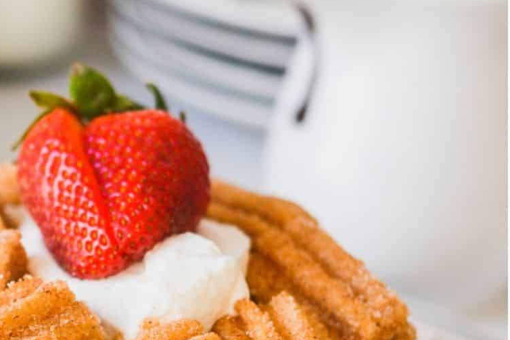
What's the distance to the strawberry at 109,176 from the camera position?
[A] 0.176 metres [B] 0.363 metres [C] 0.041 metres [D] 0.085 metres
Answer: B
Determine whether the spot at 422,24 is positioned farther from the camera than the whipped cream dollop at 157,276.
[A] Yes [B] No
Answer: A
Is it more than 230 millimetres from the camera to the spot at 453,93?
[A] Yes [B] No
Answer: A
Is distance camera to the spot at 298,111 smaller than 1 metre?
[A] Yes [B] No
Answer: A
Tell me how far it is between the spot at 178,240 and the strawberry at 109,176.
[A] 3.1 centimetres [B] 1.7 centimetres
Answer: B
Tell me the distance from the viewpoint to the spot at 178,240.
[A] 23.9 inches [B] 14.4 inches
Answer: B
